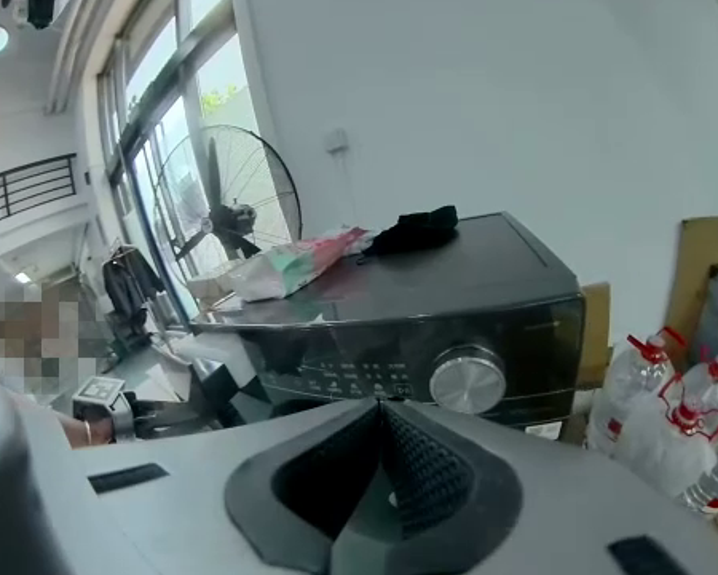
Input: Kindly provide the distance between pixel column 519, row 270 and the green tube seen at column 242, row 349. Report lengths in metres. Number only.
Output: no green tube visible
